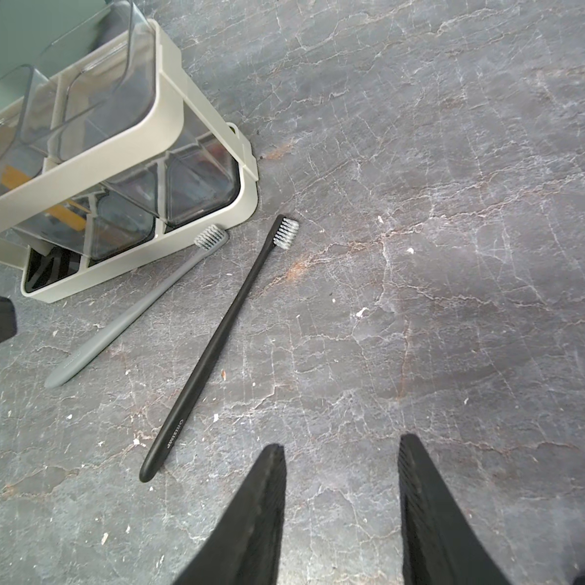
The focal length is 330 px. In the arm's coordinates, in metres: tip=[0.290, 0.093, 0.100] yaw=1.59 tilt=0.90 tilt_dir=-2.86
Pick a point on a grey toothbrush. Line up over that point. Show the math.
Grey toothbrush: at (212, 238)
Where the gripper would land: (390, 451)
Offset right in the picture ≈ -0.123 m
Offset up in the picture ≈ 0.133 m
Picture right, in the arm's axes = (cos(yaw), sin(yaw)) = (cos(1.59), sin(1.59)) = (-0.019, 1.000)
Picture up, in the arm's axes = (-sin(yaw), cos(yaw)) = (-1.000, -0.019)
Move = offset right × picture right + offset up × picture up = -0.123 × (-0.019, 1.000) + 0.133 × (-1.000, -0.019) = (-0.131, -0.126) m
Target = tip + move = (0.290, 0.093) + (-0.131, -0.126) = (0.159, -0.033) m
Length of the move = √((-0.131)² + (-0.126)²) = 0.182 m
Already lined up (within 0.02 m)? 0.182 ≥ 0.02, so no
